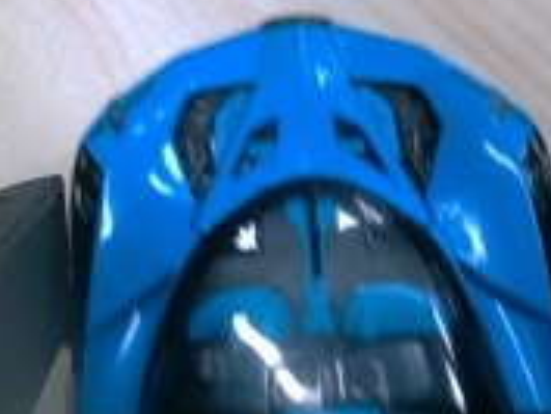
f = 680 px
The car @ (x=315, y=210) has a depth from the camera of 7.6cm.
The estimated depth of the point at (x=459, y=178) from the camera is 7.8cm.
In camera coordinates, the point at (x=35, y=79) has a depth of 12.3cm.
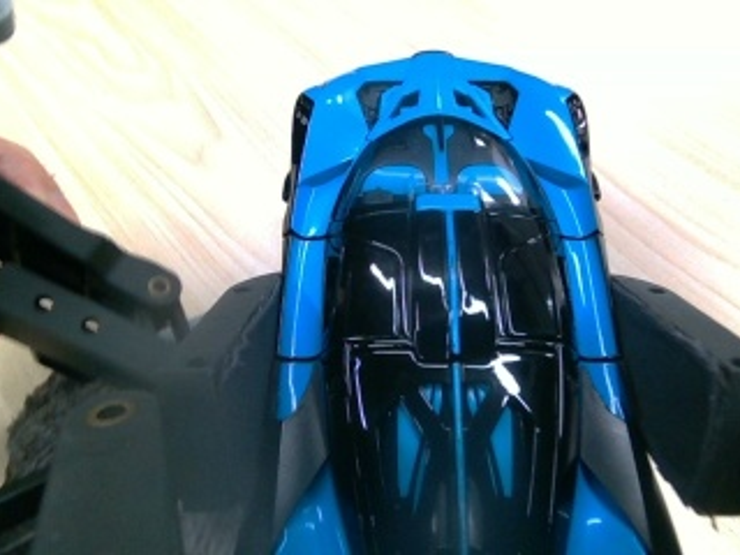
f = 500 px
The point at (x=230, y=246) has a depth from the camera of 22.3cm.
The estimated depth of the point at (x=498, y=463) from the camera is 7.1cm.
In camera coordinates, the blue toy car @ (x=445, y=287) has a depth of 7.7cm.
